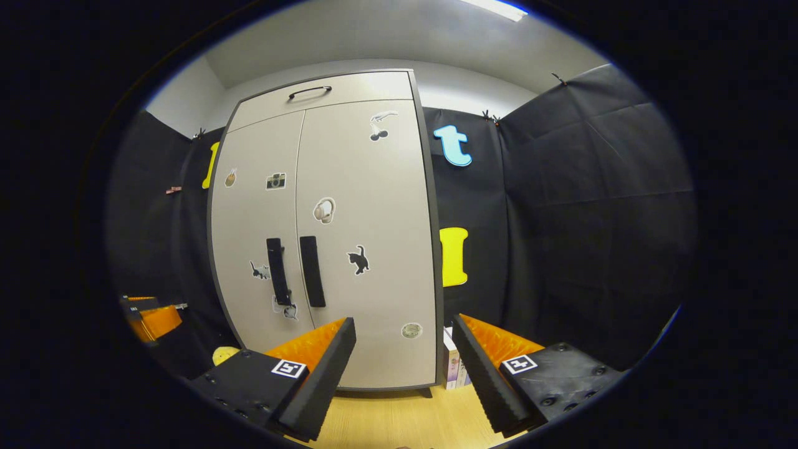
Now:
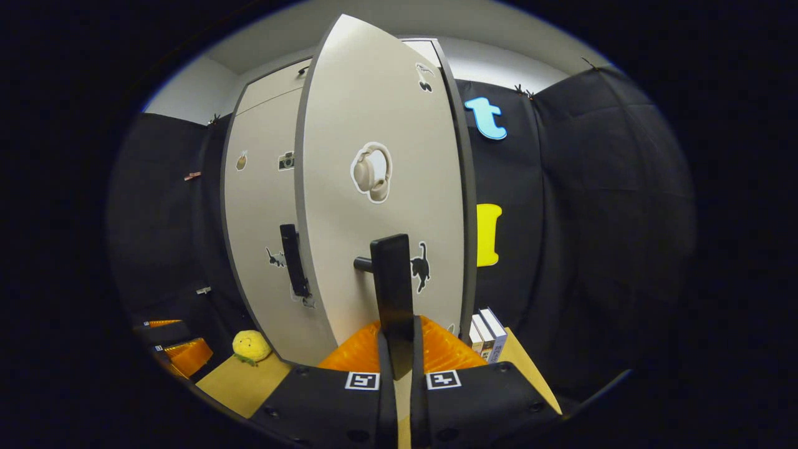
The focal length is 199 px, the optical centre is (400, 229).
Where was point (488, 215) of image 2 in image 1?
[455, 238]
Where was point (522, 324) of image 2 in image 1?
hidden
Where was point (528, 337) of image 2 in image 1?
hidden
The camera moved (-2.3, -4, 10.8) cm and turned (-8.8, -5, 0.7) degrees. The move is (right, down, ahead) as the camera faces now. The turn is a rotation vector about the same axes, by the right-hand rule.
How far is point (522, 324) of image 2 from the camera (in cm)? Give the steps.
Same point in image 1: hidden, so can't triangulate
Depth by eye ≈ 66.5 cm
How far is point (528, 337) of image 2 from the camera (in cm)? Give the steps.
Same point in image 1: hidden, so can't triangulate
Depth by eye ≈ 67.3 cm
